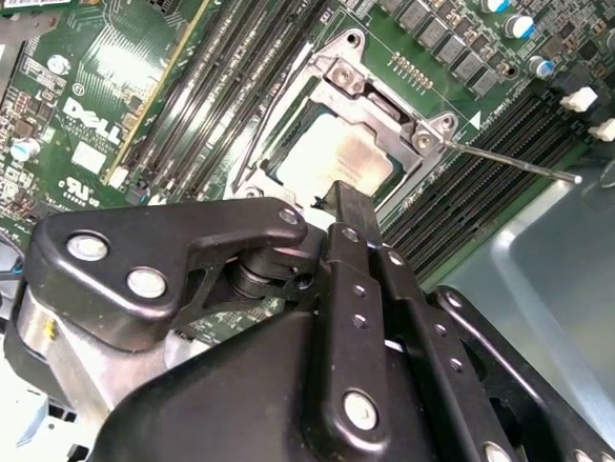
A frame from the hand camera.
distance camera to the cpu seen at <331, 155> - 0.19 metres
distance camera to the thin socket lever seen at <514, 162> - 0.19 metres
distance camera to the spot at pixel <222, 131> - 0.19 metres
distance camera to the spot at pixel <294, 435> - 0.06 metres
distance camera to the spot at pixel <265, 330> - 0.08 metres
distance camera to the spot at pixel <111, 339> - 0.07 metres
